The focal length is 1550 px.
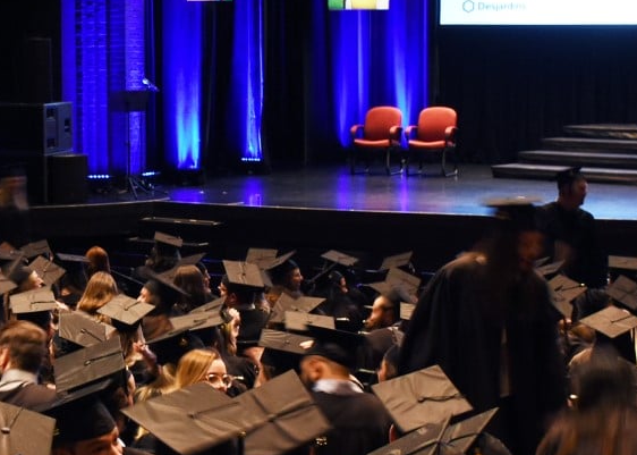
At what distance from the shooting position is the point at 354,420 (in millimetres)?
5883

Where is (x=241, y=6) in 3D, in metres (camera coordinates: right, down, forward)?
(-0.96, -2.77, 19.54)

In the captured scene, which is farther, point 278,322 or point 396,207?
point 396,207

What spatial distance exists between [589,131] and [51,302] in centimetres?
1231

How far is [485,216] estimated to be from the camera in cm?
1440

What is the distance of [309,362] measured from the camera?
6.10 metres

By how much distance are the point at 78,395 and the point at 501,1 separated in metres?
15.3

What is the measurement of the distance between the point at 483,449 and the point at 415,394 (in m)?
0.51

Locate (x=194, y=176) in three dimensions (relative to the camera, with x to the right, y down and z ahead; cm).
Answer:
(-147, -60, 1839)

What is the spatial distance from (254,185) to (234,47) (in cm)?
261

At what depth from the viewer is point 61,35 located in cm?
1688

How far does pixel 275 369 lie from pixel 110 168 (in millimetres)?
11252

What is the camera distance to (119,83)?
57.3 ft

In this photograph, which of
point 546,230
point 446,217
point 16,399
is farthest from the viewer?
point 446,217

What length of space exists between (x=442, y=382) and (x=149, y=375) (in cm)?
218

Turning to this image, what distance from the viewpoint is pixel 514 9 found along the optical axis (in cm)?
1935

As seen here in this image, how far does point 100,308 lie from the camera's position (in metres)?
8.43

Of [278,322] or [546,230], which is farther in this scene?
[546,230]

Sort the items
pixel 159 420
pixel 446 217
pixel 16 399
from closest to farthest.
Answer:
pixel 159 420, pixel 16 399, pixel 446 217

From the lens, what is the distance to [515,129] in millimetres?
20417

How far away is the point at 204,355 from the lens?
577 cm

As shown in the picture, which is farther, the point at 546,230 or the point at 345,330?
the point at 546,230

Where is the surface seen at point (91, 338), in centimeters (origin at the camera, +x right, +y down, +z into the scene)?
(-107, 52, 727)
